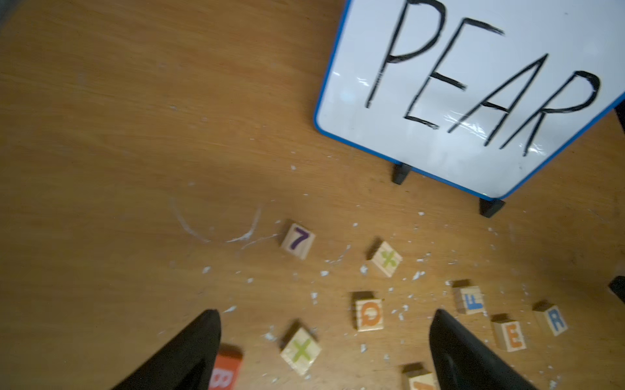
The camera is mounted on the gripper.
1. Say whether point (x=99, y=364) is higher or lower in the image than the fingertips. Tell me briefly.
In the image, point (x=99, y=364) appears lower than the fingertips.
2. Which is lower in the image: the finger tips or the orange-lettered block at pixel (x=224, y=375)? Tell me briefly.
In the image, the orange-lettered block at pixel (x=224, y=375) appears lower than the finger tips.
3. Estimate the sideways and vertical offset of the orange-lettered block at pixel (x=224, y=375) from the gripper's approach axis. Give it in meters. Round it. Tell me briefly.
Go 0.08 meters left and 0.14 meters down.
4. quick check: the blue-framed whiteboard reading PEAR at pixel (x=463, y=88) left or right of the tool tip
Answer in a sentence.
The side of the gripper that the blue-framed whiteboard reading PEAR at pixel (x=463, y=88) is on is the right.
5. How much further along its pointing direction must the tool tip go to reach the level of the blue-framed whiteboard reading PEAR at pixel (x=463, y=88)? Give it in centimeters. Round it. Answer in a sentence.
Depth-wise, along the approach, the blue-framed whiteboard reading PEAR at pixel (x=463, y=88) lies in front of the fingers by 20 centimeters.
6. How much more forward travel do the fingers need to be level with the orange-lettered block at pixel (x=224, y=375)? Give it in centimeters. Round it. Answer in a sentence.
The orange-lettered block at pixel (x=224, y=375) lies ahead of the gripper tips, along the gripper axis, by 5 centimeters.
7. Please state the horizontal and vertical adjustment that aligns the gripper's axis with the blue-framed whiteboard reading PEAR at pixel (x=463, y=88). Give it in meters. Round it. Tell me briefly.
It's 0.16 meters right and 0.08 meters up.
